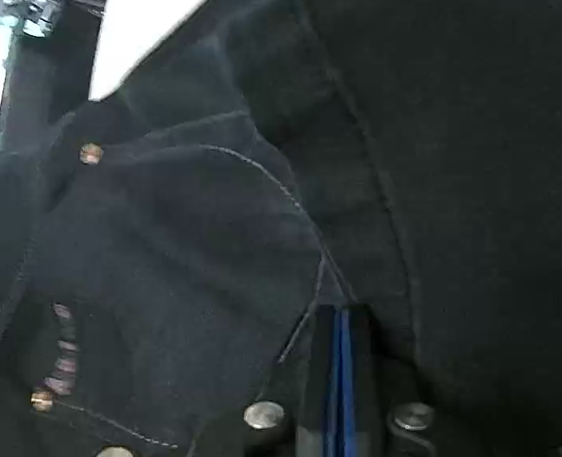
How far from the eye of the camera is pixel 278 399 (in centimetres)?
9.4

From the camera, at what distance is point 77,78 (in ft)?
4.600

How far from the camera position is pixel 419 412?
0.085 metres

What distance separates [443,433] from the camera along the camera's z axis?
7.9 centimetres

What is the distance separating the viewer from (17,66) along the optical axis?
1263 millimetres

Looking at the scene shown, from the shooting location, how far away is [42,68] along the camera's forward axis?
51.90 inches
